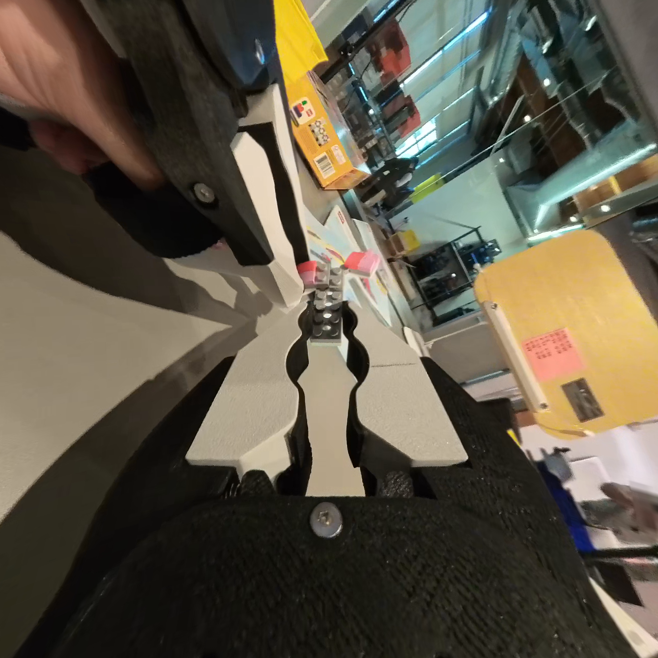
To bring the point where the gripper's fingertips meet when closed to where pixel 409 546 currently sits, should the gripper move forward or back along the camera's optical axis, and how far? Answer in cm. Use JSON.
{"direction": "back", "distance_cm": 10.7}

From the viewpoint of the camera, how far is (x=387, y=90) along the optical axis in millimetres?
3707

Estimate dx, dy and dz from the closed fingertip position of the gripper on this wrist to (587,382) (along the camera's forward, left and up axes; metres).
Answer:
(0.329, -0.452, -0.107)

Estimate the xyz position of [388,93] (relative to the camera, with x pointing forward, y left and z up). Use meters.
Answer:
(3.751, -0.808, 3.206)

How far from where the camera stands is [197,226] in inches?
3.66

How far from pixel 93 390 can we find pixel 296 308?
0.273 feet

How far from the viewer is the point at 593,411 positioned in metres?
0.48

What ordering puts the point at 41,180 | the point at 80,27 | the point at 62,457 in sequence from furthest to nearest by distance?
the point at 41,180 > the point at 62,457 > the point at 80,27

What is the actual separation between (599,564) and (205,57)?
2968 mm

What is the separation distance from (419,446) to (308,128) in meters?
0.49

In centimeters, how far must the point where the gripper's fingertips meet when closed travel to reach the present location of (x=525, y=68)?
643.2

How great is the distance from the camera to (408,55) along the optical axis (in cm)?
322.0

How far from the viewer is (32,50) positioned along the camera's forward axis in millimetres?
63

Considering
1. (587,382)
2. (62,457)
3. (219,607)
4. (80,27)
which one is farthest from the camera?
(587,382)

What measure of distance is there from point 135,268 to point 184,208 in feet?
0.23

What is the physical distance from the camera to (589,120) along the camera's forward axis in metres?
3.25

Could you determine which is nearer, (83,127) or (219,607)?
(219,607)

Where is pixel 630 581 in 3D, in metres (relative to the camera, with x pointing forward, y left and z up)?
(1.803, -1.968, -1.651)

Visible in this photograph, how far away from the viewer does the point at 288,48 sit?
32.0 cm

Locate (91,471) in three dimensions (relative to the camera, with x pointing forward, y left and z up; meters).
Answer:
(0.094, 0.081, -0.049)

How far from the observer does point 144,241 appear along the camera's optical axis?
0.318 feet

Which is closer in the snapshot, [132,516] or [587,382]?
[132,516]

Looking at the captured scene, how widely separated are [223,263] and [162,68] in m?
0.07

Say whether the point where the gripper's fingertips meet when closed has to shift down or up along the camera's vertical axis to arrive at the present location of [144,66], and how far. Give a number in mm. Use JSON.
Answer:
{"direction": "up", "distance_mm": 39}

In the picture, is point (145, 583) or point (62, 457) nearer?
point (145, 583)

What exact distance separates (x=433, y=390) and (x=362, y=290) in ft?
1.18

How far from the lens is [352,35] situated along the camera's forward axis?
2.86 meters
